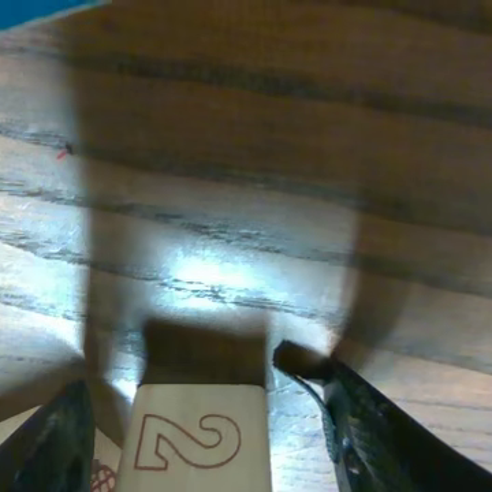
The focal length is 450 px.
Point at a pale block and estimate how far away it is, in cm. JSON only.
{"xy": [197, 435], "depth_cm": 8.8}
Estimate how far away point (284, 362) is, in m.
0.09
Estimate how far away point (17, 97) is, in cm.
6.8
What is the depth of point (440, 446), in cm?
6.1
